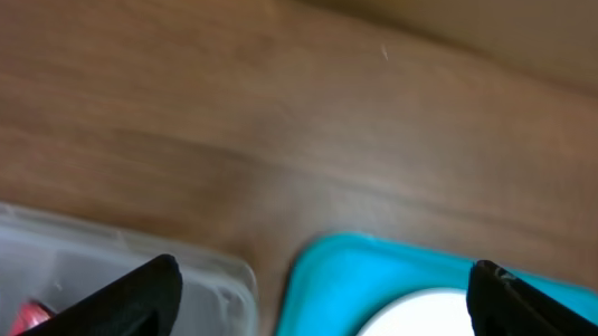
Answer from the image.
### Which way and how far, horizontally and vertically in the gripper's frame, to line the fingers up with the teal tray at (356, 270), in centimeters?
right 2.6 cm; down 16.3 cm

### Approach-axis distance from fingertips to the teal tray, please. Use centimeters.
16.4 cm

